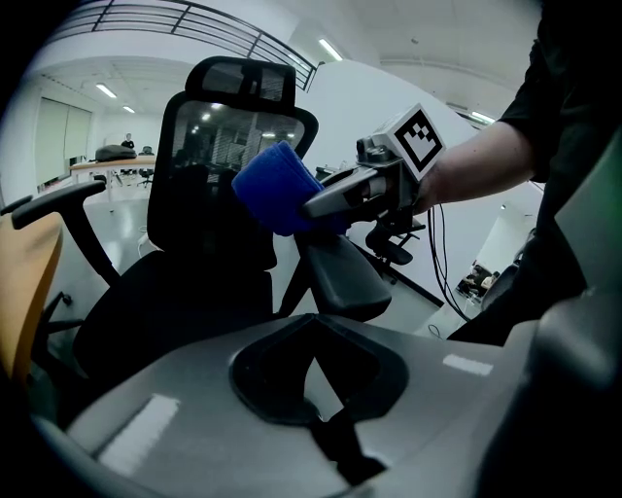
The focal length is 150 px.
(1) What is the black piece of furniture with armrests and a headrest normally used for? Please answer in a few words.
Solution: Sitting, typically at a desk
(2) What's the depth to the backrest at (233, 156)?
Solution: 365mm.
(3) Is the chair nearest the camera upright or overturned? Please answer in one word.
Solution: Upright
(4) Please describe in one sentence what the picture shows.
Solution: In a bright indoor workspace, a person is using a hand-held gripper to hold a folded blue cloth by the armrest of a black office chair, while part of a grey device is visible in the foreground.
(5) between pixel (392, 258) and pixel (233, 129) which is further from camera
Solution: Pixel (392, 258).
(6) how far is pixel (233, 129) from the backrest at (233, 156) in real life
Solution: 87mm.
